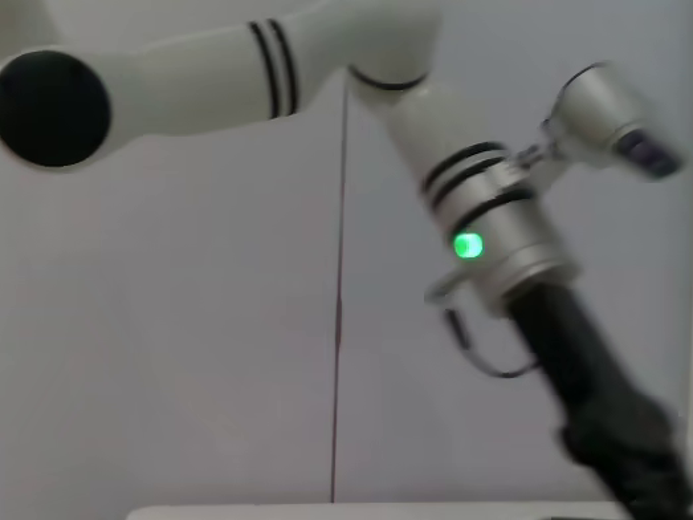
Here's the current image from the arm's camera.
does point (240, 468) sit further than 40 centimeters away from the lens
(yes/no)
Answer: yes
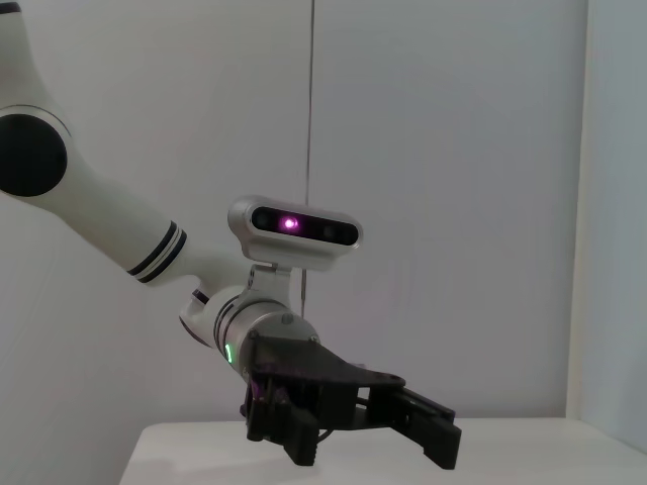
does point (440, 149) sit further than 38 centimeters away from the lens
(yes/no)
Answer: yes
